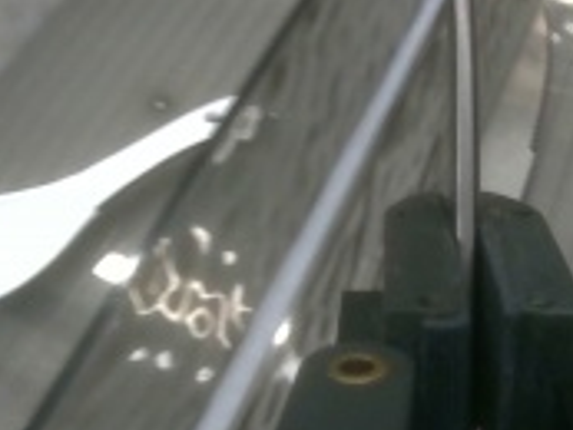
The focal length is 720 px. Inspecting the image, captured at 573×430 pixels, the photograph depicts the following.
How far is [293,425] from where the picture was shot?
0.063 m

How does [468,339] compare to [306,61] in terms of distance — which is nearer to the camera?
[468,339]

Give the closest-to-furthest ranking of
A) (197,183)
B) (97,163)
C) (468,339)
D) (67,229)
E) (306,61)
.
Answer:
(468,339) → (197,183) → (306,61) → (67,229) → (97,163)

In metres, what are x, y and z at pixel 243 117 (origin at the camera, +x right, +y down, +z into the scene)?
(-0.010, -0.025, 0.186)

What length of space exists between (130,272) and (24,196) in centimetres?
10.9

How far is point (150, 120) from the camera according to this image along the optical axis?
0.934ft

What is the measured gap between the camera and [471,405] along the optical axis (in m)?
0.081

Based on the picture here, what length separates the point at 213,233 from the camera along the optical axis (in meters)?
0.192

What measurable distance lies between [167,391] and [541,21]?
19.3cm

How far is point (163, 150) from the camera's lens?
0.844ft

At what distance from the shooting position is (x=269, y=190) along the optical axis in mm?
215

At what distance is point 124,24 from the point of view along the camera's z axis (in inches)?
12.32

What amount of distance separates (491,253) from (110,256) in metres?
0.194

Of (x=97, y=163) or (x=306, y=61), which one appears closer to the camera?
(x=306, y=61)

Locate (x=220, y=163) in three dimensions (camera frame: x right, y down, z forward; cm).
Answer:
(-1.6, -1.3, 18.4)

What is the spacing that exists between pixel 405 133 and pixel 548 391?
119mm

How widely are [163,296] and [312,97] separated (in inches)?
3.08

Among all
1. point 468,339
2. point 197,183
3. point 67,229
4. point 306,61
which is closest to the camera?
point 468,339

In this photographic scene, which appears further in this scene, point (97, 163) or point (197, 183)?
point (97, 163)

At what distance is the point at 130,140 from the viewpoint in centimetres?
28.2

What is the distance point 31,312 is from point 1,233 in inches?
1.10

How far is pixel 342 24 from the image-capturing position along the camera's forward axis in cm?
22.4

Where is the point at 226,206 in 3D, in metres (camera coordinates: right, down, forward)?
(-0.015, -0.002, 0.195)
